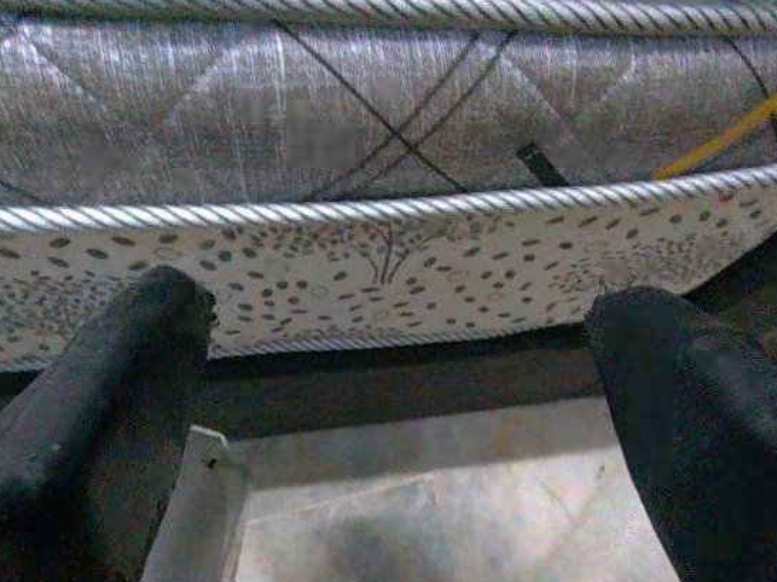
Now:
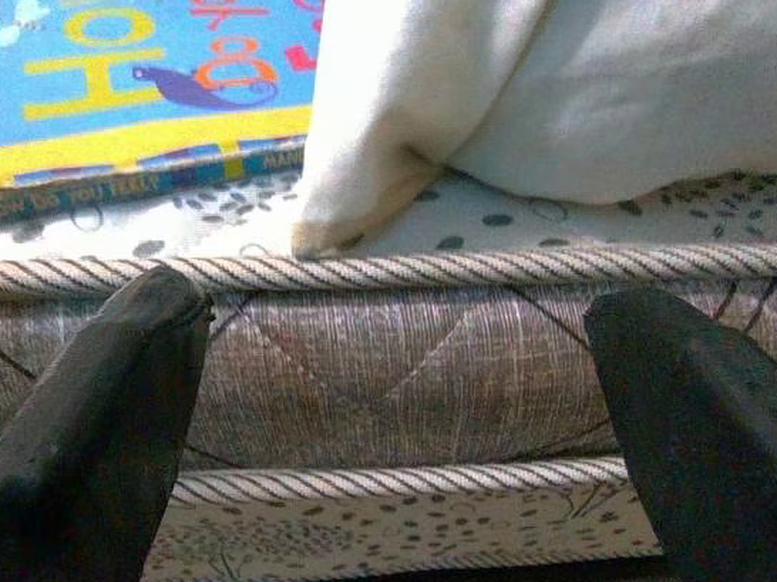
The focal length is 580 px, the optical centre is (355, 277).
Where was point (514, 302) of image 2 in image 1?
[276, 35]
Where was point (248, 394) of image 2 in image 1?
[31, 114]
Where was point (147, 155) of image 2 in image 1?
out of view
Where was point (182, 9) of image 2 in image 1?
out of view
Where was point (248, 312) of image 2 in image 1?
[20, 30]
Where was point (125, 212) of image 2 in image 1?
out of view
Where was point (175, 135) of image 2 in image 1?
out of view
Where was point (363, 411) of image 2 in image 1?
[149, 140]
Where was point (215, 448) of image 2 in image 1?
[15, 178]
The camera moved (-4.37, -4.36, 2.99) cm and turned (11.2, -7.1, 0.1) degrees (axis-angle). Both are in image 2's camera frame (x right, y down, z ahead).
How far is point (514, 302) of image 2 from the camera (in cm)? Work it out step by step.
Match in image 1: (276, 35)
Lens distortion: small
Corrected for the turn = (276, 35) rotated by (-11.2, 7.1, -0.1) degrees = (351, 161)
Parallax in x = 351 - 514 = -163 px
Pixels from centre = 351 - 355 = -4 px
Depth = (focal length · move right - pixels from centre · move ahead) / parallax = (580 · (-4.37) - (-4) · 2.99) / (-163) = (-2534.6 - (-11.96)) / (-163) = -2522.64 / (-163) = 15.5 cm
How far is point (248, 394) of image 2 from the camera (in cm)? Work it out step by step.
Match in image 1: (31, 114)
Lens distortion: small
Corrected for the turn = (31, 114) rotated by (-11.2, 7.1, -0.1) degrees = (128, 238)
Parallax in y = 238 - 394 = -156 px
Pixels from centre = 238 - 277 = -39 px
Depth = (focal length · move down - pixels from centre · move ahead) / parallax = (580 · (-4.36) - (-39) · 2.99) / (-156) = (-2528.8 - (-116.61)) / (-156) = -2412.19 / (-156) = 15.5 cm
